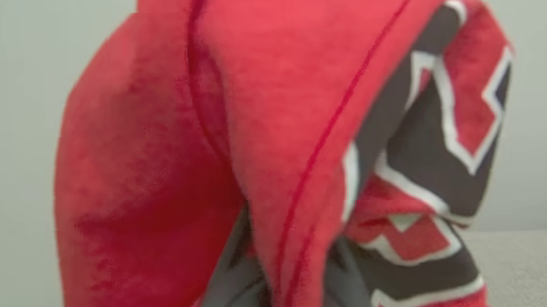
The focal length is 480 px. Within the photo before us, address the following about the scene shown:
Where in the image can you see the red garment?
(138, 196)

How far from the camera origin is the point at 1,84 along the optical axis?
25.95 inches

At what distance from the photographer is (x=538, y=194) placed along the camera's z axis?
86.6 cm

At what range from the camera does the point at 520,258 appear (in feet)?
1.538

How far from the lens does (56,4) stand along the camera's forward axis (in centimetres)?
63.8
